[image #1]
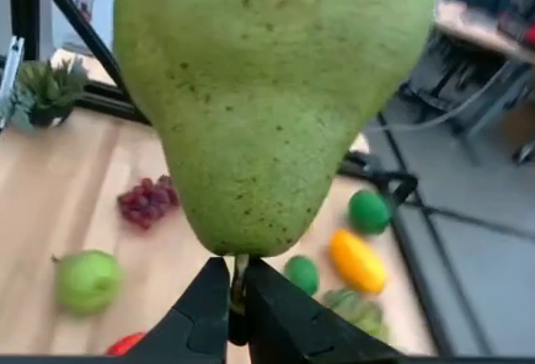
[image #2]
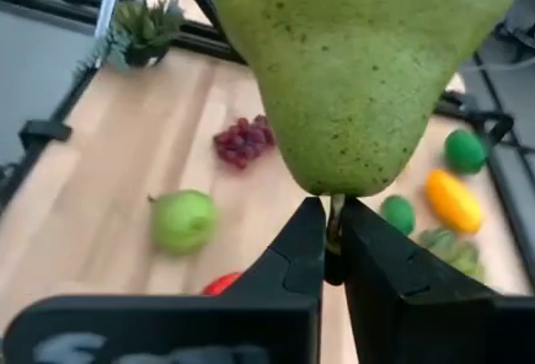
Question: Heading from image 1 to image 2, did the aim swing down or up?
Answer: Down.

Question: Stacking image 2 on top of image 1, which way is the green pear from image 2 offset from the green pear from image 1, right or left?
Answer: Right.

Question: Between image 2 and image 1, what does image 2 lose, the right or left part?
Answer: Right.

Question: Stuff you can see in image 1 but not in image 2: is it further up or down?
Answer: Up.

